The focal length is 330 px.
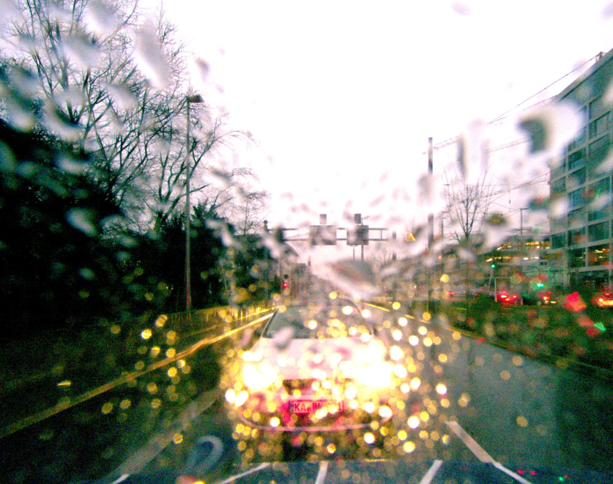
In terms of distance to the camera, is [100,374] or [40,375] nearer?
[40,375]

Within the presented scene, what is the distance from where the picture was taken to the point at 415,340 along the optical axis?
10.1m

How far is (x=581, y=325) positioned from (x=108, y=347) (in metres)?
15.3

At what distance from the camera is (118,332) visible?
7.41 m

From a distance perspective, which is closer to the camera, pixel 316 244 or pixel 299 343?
pixel 299 343

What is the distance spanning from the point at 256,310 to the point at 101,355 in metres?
14.8

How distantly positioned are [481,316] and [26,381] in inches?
672

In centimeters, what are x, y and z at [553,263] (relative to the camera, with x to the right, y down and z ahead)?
(5513, 470, 7139)

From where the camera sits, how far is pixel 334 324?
5145 mm

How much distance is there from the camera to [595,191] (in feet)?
161

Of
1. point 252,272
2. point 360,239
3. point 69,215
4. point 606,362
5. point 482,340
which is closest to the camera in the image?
point 606,362

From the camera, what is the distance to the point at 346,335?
16.8 feet

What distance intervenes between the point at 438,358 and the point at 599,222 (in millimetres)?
56487

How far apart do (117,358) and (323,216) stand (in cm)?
2347

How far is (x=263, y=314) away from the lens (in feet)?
72.0

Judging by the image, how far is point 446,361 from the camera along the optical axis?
6917mm

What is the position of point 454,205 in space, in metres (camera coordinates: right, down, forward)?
(6.23, -1.47, 14.03)

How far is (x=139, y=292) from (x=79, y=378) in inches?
371

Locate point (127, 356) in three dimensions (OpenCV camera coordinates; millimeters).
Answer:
(-4090, 2650, 7604)

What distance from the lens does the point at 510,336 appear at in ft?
31.1

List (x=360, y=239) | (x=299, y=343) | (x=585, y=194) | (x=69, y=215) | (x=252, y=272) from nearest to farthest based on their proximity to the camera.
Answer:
1. (x=299, y=343)
2. (x=69, y=215)
3. (x=360, y=239)
4. (x=252, y=272)
5. (x=585, y=194)

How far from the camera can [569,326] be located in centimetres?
1162

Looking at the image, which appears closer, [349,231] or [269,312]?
[269,312]
